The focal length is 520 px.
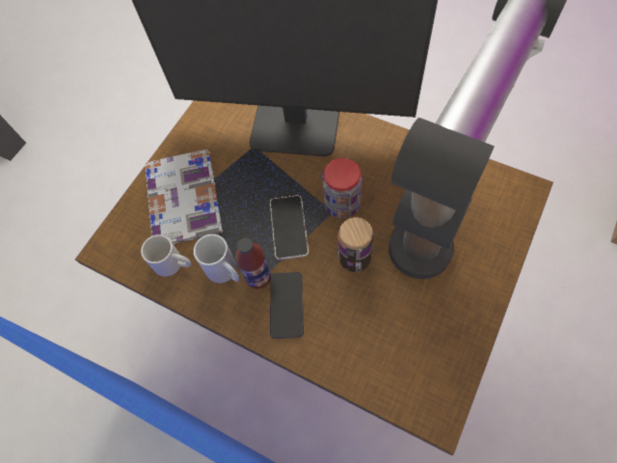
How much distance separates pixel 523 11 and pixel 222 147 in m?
0.76

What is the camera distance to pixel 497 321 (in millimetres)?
1107

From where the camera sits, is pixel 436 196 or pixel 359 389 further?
pixel 359 389

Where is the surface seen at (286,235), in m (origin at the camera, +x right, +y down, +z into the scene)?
(-0.051, 0.010, 1.218)

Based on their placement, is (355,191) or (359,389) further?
(355,191)

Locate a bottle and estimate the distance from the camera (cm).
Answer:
[253, 263], 105.8 cm

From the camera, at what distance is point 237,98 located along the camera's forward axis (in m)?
1.29

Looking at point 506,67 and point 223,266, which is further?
point 223,266

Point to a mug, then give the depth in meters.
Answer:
(213, 253), 1.195 meters

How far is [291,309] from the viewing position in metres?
1.14

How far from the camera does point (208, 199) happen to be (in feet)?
4.17

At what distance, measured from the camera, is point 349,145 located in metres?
1.33

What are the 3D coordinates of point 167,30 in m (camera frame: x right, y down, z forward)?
(-0.302, -0.429, 1.114)

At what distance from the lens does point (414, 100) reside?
1199 mm

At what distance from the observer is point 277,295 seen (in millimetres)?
1155

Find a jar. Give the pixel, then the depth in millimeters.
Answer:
(342, 187), 1116 millimeters

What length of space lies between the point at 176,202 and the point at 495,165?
78.4 centimetres

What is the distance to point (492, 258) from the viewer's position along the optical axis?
1169 millimetres

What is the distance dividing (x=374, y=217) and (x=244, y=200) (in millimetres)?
319

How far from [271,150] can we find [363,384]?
0.61m
